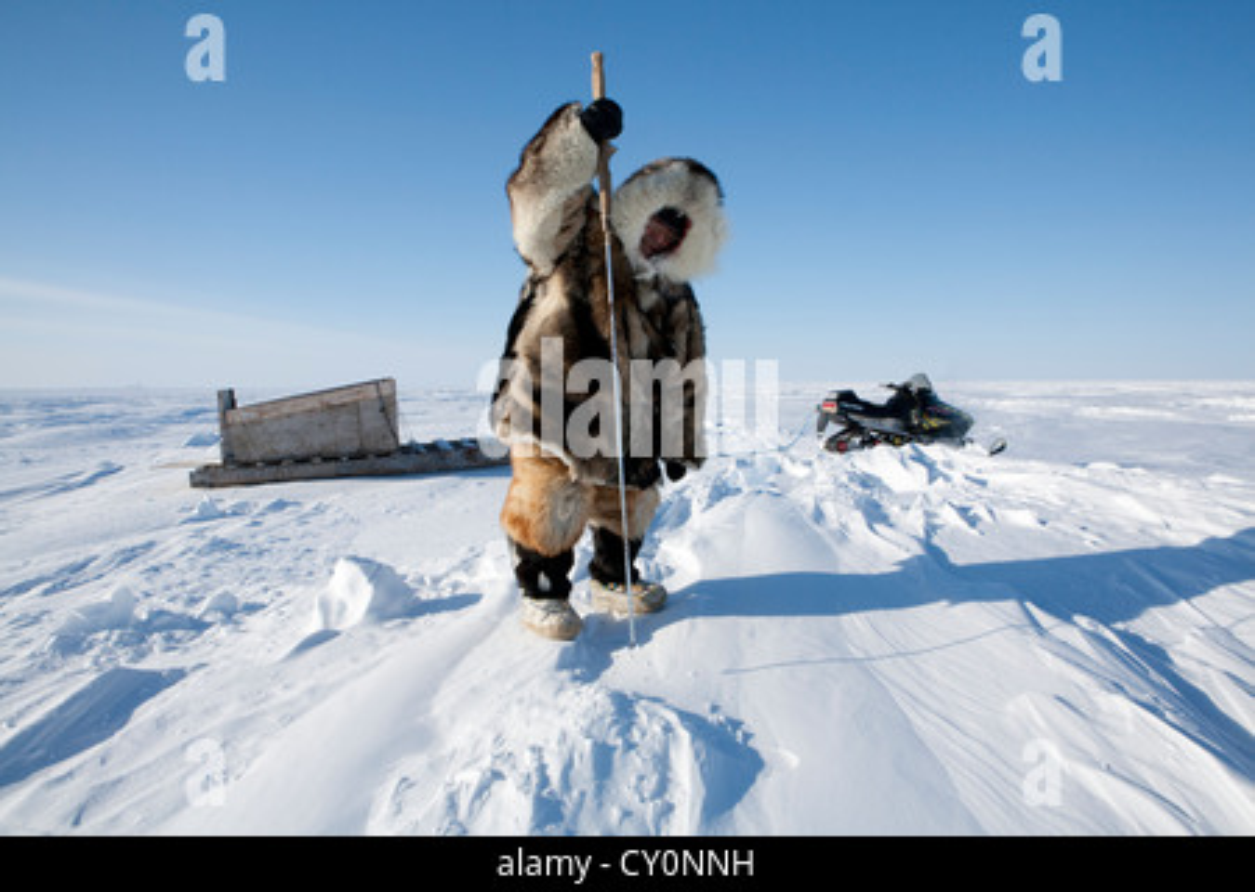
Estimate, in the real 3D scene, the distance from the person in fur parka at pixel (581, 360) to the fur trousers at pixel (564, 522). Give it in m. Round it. 0.6 m
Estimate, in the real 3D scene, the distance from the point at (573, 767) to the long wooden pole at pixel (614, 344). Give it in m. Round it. 1.4 m
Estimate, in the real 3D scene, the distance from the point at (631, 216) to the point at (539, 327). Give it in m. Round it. 0.6 m
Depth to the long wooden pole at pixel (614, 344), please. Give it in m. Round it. 2.3 m
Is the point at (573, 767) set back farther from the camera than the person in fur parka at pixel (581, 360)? No
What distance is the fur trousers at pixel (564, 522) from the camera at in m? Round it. 2.4 m
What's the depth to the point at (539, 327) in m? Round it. 2.3 m
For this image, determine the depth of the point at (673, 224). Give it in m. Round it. 2.5 m
